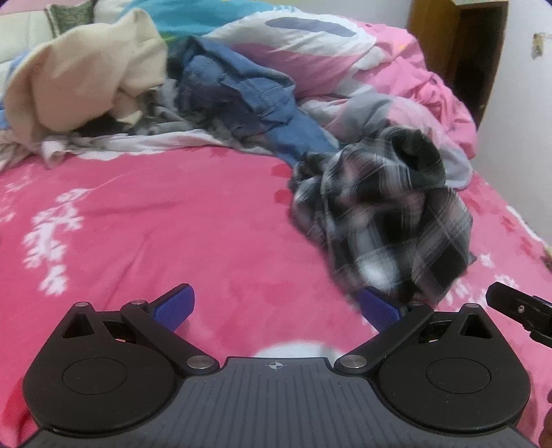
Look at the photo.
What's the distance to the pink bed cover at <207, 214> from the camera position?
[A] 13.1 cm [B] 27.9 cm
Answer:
B
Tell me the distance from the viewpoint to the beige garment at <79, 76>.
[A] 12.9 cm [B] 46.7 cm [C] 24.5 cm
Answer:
C
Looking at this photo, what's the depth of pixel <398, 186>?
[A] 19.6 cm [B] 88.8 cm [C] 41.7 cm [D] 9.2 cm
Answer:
A
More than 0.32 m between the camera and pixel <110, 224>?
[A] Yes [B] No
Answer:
B
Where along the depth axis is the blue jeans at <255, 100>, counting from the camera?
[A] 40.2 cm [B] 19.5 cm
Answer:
A
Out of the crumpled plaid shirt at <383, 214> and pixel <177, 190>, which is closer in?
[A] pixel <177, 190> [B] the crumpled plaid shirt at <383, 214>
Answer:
B
